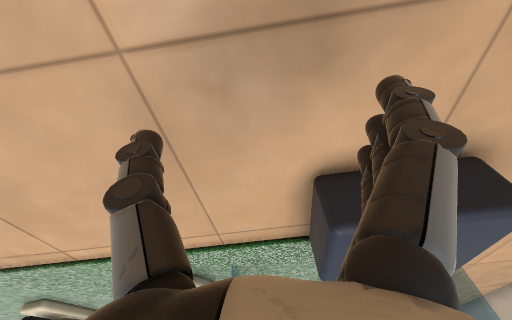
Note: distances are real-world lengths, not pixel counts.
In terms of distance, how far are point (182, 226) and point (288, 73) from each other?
31.0 centimetres

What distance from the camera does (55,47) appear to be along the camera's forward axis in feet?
0.555

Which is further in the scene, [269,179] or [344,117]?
[269,179]

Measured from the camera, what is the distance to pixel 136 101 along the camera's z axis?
204 millimetres

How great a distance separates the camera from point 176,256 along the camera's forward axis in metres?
0.069

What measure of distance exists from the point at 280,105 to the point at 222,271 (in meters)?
0.435

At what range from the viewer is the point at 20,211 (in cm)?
31.5

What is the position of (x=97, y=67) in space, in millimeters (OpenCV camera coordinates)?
(-139, -81, 181)

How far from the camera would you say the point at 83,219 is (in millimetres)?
337

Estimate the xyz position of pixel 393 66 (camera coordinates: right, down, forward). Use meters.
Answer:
(0.128, -0.087, 0.192)

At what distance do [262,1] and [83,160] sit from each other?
0.266m

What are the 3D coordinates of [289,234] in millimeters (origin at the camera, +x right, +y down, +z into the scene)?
(66, 146, 404)

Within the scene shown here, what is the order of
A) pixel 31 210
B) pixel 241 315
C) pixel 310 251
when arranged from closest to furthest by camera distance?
pixel 241 315 → pixel 31 210 → pixel 310 251

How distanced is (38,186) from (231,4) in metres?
0.341

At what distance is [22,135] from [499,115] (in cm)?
53.4

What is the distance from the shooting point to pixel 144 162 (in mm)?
106

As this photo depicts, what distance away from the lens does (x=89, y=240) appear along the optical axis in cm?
38.5

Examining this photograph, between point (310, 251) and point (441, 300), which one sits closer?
point (441, 300)

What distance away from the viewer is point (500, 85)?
0.210 meters

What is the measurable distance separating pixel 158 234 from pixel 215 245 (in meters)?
0.380

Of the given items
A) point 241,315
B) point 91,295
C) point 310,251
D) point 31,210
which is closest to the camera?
point 241,315

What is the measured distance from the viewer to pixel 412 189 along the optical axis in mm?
49
